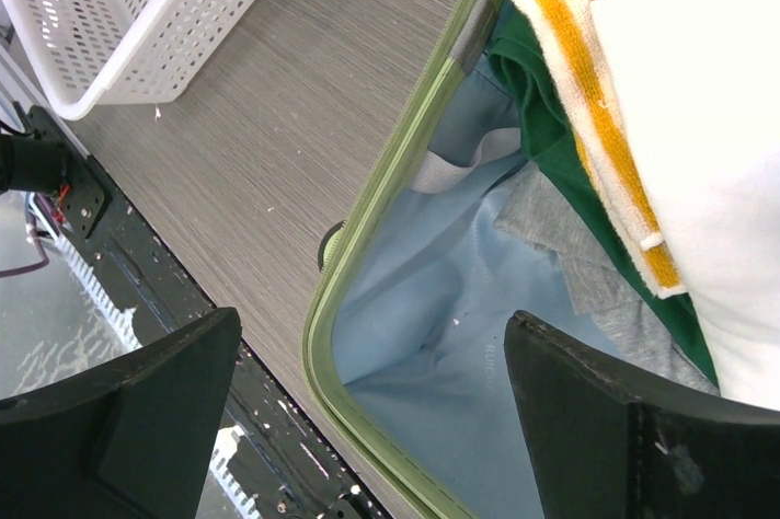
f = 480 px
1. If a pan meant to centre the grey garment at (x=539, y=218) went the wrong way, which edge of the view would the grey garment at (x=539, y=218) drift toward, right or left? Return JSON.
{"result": "right"}
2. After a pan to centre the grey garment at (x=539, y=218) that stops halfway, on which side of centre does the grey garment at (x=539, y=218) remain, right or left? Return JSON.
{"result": "right"}
